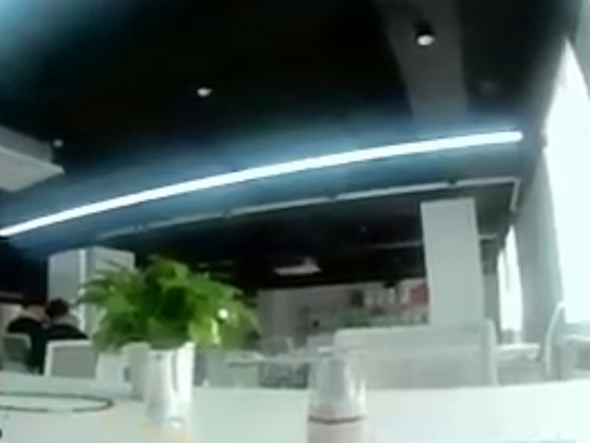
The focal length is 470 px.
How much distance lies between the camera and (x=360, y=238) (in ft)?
18.668

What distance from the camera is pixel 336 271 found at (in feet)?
18.295

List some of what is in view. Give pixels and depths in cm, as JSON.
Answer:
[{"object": "potted plant", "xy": [164, 312], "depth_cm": 90.5}]

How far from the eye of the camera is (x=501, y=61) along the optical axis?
3082mm

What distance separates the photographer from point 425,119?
142.65 inches

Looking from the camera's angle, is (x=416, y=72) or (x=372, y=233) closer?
(x=416, y=72)

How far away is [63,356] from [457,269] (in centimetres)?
404.9

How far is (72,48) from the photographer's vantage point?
2624 mm

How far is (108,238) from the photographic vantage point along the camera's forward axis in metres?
5.181

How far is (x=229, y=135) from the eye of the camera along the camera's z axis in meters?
3.768

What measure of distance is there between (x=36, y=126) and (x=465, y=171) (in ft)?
13.036

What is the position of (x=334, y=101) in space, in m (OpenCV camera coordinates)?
(0.304, -0.894, 3.471)

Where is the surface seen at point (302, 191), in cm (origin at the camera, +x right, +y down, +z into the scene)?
(8.4, -30.8, 485.7)

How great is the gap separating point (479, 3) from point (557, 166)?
1.631m

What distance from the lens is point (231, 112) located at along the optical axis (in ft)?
11.536

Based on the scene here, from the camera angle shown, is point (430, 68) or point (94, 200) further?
point (94, 200)

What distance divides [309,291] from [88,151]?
2991 millimetres
